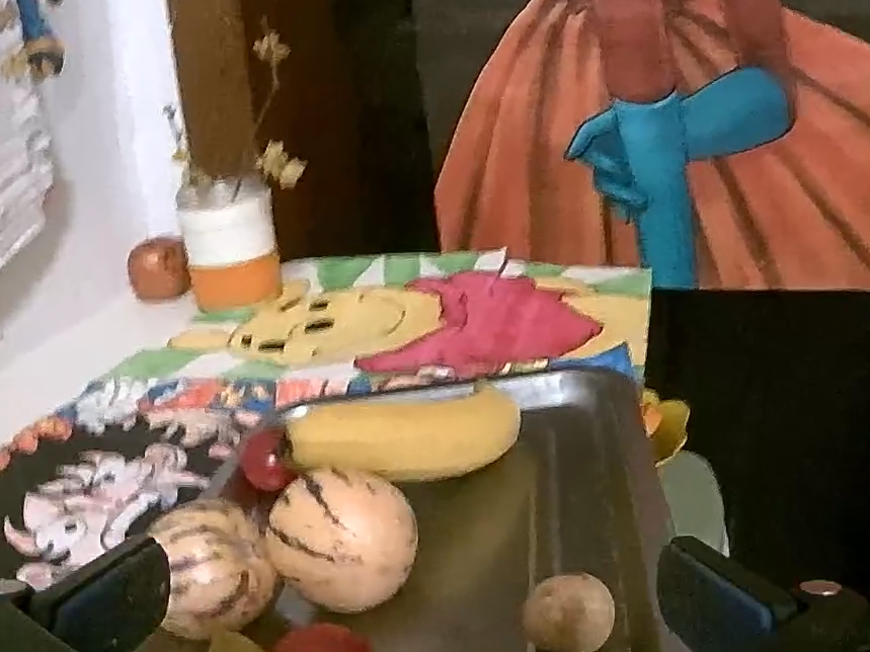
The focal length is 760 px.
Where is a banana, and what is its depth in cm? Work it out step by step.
Location: (405, 438)
Opposite edges: (401, 402), (410, 482)
Size in the image = √((410 − 401)² + (482 − 402)²) = 81 px
Real size ≈ 3.2 cm
Distance from the camera = focal length × real size ÷ size in the image = 760 × 3.2 ÷ 81 = 30.0 cm
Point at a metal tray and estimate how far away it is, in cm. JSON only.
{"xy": [592, 464], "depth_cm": 33.0}
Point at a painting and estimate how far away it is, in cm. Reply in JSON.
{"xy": [689, 69], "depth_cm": 73.0}
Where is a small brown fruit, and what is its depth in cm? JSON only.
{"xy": [569, 613], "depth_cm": 22.1}
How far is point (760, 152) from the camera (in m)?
0.742
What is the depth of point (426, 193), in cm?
88.2
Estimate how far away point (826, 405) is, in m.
0.828
